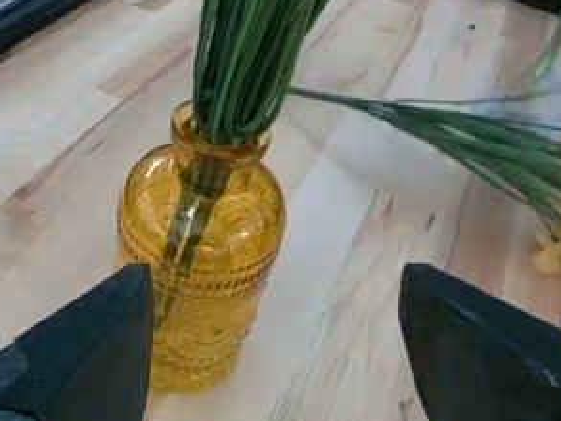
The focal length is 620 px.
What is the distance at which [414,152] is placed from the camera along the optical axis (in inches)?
17.49

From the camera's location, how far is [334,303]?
0.331 meters

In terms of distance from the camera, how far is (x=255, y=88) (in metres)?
0.178

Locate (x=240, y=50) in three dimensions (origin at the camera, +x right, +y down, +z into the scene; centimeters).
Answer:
(-1.1, -4.4, 16.8)

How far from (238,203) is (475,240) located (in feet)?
0.724

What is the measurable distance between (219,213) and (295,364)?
113 mm

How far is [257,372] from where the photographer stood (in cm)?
29.0

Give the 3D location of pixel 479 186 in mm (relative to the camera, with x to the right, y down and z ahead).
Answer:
(133, -17, 434)

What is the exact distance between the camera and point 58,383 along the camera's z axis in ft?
0.208

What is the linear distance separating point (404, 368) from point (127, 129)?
8.62 inches

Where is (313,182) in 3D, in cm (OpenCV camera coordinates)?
(1.9, -1.8, 39.6)

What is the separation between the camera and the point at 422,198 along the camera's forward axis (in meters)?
0.411

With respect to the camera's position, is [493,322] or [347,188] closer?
[493,322]

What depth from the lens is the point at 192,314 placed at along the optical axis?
233 mm

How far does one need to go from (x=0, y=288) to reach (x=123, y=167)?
108 millimetres

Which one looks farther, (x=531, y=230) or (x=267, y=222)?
(x=531, y=230)

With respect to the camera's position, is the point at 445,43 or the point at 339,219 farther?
the point at 445,43

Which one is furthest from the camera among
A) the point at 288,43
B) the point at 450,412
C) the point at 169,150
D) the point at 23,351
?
the point at 169,150

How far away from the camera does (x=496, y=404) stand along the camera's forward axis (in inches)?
3.12

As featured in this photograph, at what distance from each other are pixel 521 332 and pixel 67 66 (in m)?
0.403

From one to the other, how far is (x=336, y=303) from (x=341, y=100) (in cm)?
18.7

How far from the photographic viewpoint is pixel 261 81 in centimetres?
17.6

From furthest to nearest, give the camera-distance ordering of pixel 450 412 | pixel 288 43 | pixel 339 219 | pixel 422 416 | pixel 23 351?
1. pixel 339 219
2. pixel 422 416
3. pixel 288 43
4. pixel 450 412
5. pixel 23 351
